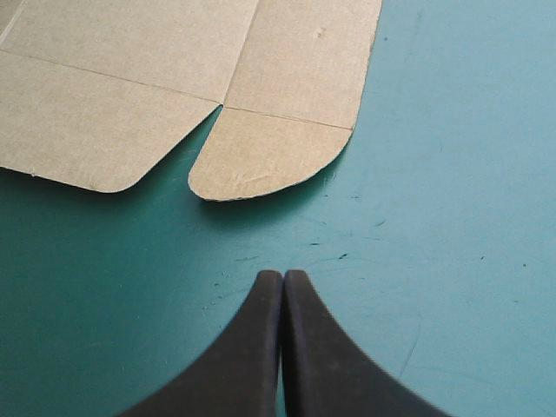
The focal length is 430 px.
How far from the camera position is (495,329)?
238 mm

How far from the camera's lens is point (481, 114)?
0.978 feet

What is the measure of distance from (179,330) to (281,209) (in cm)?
9.3

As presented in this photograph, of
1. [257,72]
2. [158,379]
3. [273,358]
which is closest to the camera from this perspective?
[273,358]

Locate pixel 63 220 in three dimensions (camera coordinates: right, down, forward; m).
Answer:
(-0.135, 0.020, 0.275)

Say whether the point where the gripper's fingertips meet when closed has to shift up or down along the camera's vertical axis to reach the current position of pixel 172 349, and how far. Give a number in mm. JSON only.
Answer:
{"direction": "down", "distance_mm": 57}

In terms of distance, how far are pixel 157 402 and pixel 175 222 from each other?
21.6 cm

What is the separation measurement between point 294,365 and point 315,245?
0.600ft

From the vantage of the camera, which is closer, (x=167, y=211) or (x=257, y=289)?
(x=257, y=289)

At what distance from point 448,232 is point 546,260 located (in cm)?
5.6

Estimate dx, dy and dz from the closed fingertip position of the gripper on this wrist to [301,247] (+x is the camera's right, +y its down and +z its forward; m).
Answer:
(0.014, 0.004, 0.140)

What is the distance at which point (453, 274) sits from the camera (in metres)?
0.252

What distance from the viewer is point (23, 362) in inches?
9.33

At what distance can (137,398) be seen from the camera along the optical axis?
0.228 metres

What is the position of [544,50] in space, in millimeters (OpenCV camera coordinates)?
(197, -101, 319)

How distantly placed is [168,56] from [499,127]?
0.241 metres

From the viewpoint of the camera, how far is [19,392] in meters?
0.230

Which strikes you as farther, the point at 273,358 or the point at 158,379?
the point at 158,379

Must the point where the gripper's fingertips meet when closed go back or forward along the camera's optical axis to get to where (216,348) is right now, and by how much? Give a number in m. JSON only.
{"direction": "back", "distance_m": 0.043}

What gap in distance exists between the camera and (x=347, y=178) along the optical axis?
0.921 feet

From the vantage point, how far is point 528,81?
0.308 metres

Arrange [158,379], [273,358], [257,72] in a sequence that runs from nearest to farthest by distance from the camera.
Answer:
[273,358], [158,379], [257,72]

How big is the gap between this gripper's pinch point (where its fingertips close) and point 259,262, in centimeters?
13.8

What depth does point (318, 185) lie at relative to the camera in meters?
0.279

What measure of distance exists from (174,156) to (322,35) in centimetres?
14.9

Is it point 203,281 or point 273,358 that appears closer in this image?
point 273,358

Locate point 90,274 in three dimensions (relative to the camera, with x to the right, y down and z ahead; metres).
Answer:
(-0.111, 0.051, 0.259)
